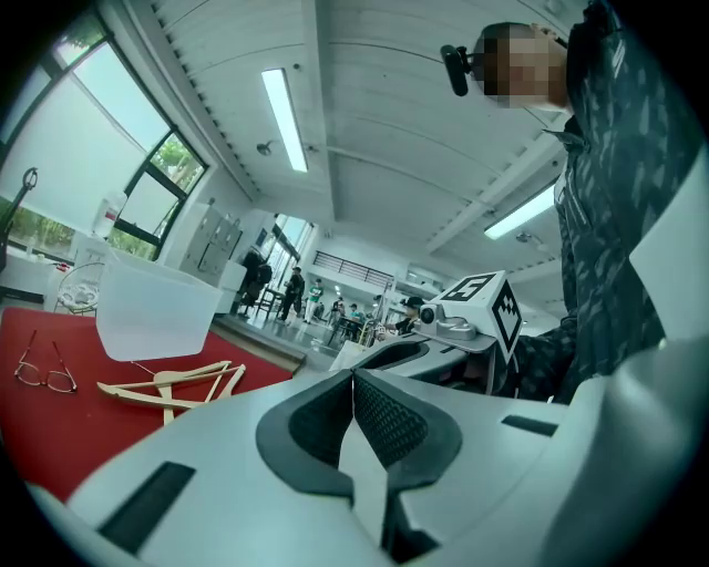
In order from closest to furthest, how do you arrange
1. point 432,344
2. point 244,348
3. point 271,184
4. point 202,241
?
point 432,344 → point 202,241 → point 244,348 → point 271,184

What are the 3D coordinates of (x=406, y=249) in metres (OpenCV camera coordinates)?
(1.067, -0.750, 3.403)

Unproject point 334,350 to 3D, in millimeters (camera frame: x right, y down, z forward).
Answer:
(-471, 1466, 3640)

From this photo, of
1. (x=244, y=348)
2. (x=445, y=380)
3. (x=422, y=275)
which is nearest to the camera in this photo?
(x=445, y=380)

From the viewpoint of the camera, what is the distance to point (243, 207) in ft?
10.180

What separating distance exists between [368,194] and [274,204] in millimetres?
2149

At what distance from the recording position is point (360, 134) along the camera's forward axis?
1560mm

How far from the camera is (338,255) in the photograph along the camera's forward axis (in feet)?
14.961

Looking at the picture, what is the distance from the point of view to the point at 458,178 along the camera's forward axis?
5.552 feet

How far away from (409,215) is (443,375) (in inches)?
120.77

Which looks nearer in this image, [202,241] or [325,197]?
[202,241]

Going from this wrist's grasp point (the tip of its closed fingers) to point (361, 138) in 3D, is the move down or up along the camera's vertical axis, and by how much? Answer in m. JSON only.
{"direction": "up", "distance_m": 1.778}

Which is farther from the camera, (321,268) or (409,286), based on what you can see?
(321,268)

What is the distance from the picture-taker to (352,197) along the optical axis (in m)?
2.752

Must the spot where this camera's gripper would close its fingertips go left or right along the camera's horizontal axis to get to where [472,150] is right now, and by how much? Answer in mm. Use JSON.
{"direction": "right", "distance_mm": 1221}

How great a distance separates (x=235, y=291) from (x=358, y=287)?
296.2 cm

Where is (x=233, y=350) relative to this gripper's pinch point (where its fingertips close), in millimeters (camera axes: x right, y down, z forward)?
(-549, 236, 519)

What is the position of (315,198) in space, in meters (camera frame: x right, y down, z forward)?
(-0.787, -1.722, 3.081)

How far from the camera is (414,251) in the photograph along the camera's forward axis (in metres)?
3.395

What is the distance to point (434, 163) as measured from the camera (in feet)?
5.339

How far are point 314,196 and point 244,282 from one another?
8.072 ft

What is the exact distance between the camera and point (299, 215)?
3290mm

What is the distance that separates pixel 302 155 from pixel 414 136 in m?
1.272

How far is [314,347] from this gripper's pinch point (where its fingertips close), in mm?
3767

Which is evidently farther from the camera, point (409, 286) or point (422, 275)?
point (422, 275)

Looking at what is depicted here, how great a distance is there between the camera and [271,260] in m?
4.147

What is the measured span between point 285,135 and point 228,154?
172.6 centimetres
